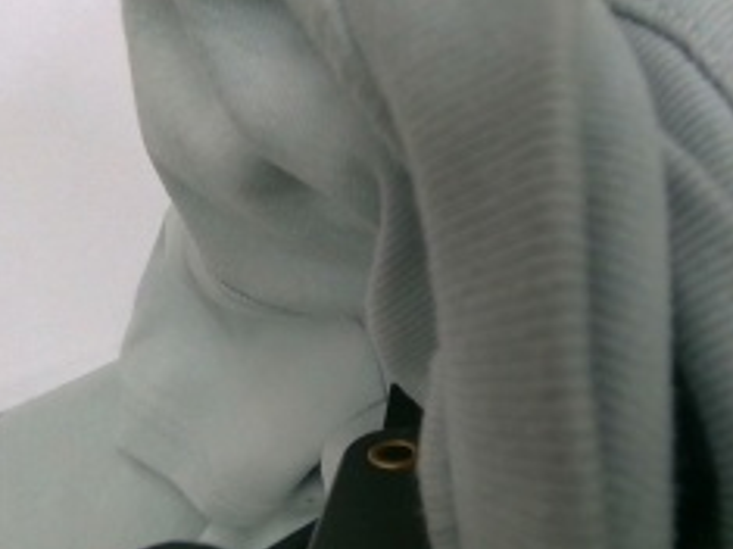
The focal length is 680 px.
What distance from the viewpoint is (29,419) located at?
0.820 ft

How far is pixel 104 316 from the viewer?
0.844ft

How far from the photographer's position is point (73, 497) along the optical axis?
0.246m

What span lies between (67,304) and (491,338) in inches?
9.18

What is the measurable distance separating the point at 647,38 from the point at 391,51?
23 millimetres

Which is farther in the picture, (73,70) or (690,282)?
(73,70)

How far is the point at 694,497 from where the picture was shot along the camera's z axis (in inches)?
2.20

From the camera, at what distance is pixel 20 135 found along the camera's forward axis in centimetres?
26.6

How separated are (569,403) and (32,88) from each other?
26.9cm

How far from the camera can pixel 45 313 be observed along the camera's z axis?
0.256 metres

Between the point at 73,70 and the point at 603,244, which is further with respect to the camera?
the point at 73,70

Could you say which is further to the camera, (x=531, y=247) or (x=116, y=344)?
(x=116, y=344)

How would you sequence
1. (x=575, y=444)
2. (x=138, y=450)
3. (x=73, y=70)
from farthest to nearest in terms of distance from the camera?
(x=73, y=70) > (x=138, y=450) > (x=575, y=444)

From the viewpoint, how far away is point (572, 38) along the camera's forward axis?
2.10 inches

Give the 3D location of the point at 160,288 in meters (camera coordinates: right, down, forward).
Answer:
(-0.073, 0.005, 0.255)

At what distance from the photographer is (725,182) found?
0.180 ft

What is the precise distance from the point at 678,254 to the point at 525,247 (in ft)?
0.045

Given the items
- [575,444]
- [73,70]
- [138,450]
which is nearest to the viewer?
[575,444]

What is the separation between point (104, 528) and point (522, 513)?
0.742 feet

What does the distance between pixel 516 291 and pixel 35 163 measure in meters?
0.252

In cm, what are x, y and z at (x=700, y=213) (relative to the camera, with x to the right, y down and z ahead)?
(2.8, -0.5, 5.4)

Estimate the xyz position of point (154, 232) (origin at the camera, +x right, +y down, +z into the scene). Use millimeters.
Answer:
(-77, -15, 263)

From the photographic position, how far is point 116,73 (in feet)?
0.893
